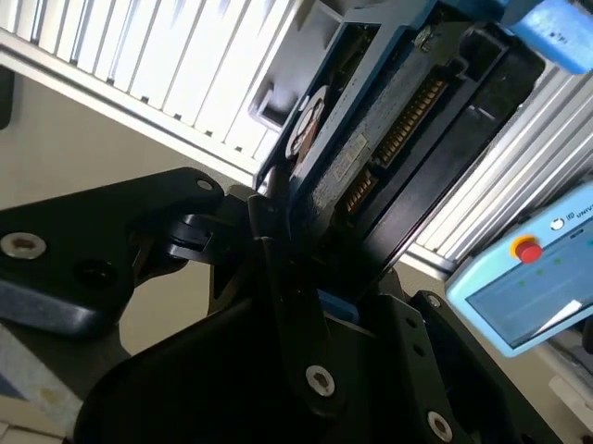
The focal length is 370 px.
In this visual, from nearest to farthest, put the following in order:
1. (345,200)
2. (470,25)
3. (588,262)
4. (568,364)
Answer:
(470,25)
(345,200)
(588,262)
(568,364)

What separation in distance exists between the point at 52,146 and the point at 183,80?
0.97m

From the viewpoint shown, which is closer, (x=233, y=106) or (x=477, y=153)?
(x=477, y=153)

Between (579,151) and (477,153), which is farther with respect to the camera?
(579,151)

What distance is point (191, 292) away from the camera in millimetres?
1207

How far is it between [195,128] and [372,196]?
0.38 metres

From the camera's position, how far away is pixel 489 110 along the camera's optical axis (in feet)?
0.29

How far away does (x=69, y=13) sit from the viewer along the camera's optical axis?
0.38 m

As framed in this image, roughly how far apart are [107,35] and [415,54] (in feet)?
1.31

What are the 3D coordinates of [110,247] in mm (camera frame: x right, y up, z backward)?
(-37, -6, -74)

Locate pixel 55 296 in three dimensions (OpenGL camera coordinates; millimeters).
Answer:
(-40, -13, -60)

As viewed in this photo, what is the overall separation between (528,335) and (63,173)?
4.355ft

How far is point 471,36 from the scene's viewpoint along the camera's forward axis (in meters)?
0.09

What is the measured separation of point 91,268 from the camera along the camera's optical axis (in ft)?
0.23

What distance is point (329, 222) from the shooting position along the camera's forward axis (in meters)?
0.11

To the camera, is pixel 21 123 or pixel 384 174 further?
pixel 21 123

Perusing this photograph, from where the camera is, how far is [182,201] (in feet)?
0.32

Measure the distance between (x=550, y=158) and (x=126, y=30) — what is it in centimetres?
52.8

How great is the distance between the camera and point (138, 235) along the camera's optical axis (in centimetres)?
9.0

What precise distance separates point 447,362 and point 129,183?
101 millimetres

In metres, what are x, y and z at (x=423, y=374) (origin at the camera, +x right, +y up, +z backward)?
(0.029, -0.034, -0.081)

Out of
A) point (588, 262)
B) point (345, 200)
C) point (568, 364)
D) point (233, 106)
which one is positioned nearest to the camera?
point (345, 200)

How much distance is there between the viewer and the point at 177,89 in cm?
42.0
